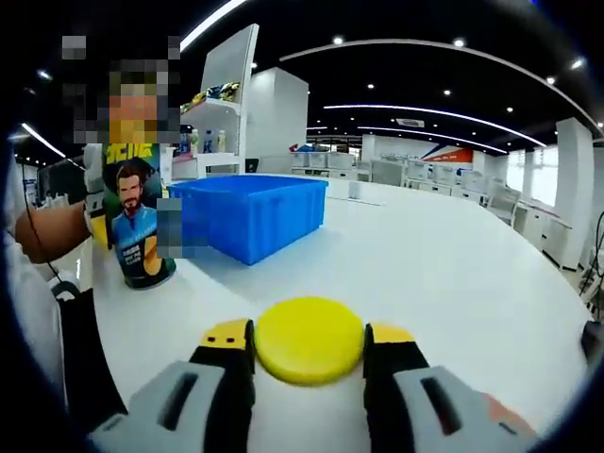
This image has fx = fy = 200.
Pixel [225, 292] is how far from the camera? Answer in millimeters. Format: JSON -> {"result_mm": 153}
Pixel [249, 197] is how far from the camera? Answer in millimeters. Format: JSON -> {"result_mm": 167}
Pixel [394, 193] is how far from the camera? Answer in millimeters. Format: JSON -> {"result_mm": 722}
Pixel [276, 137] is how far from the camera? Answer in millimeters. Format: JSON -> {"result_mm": 2860}
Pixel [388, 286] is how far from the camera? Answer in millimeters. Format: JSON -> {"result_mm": 169}
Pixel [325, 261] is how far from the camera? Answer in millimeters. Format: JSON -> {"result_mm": 213}
